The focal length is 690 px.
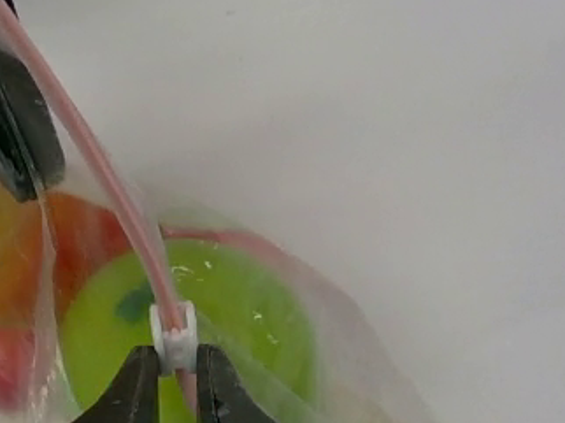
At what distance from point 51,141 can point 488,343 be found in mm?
384

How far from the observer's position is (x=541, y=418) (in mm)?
457

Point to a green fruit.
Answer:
[241,323]

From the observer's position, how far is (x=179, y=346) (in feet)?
0.468

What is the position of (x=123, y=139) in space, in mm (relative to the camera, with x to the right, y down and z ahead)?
(-104, -47, 444)

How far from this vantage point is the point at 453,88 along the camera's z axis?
0.514m

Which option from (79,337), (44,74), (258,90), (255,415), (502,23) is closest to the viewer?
(255,415)

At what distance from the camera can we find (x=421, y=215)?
479 mm

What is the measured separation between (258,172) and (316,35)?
4.43 inches

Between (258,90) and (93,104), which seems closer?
(93,104)

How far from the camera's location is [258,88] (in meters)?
0.478

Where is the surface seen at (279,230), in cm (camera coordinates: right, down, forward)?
(-0.3, 1.3, 45.2)

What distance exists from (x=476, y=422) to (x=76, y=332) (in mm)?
339

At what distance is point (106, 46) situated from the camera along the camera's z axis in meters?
0.460

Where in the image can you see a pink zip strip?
(95, 157)

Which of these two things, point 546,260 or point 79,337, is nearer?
point 79,337

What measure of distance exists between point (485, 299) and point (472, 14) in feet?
0.695

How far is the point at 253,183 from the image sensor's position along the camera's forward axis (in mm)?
457

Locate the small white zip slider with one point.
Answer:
[176, 327]

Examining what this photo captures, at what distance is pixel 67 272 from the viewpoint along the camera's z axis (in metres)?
0.180
